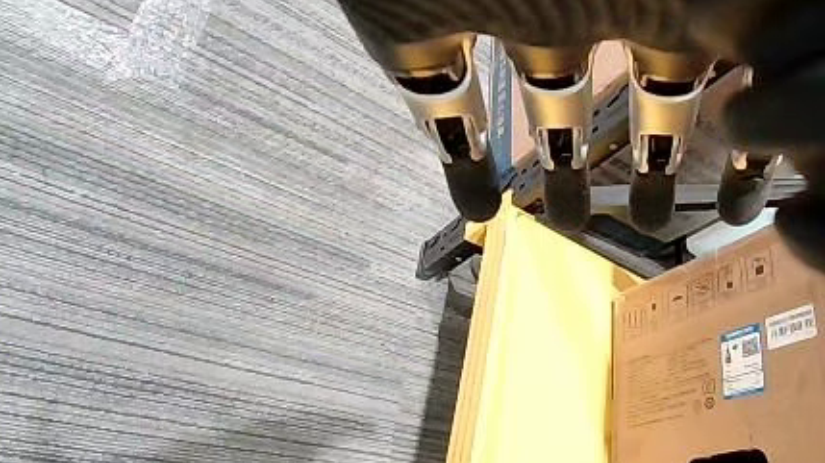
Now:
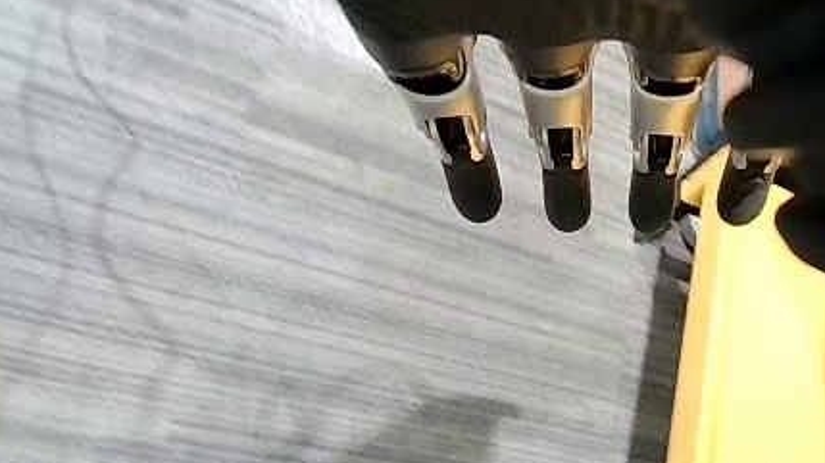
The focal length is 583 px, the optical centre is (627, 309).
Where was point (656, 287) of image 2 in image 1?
[442, 326]
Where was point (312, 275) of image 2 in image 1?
out of view
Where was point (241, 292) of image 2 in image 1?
out of view
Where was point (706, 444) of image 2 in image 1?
out of view
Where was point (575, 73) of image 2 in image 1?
on the gripper
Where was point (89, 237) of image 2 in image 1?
out of view
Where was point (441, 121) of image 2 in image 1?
on the gripper
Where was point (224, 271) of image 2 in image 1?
out of view
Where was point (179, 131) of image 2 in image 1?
out of view
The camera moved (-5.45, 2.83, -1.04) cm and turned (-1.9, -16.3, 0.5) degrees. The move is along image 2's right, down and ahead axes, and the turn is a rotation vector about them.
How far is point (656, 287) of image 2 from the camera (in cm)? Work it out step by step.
Match in image 1: (442, 326)
Lens distortion: small
Corrected for the turn = (442, 326) rotated by (1.9, 16.3, -0.5) degrees = (614, 307)
Disparity in x = 614 − 656 = -42 px
Pixels from centre = 614 − 627 = -13 px
Depth = (focal length × move right − pixels from centre × move ahead) ÷ disparity = (583 × (-5.45) − (-13) × (-1.04)) ÷ (-42) = (-3177.35 − 13.52) ÷ (-42) = -3190.87 ÷ (-42) = 76.0 cm
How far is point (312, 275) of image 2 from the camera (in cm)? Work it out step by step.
Match in image 1: out of view, so can't triangulate
Estimated depth ≈ 59.2 cm
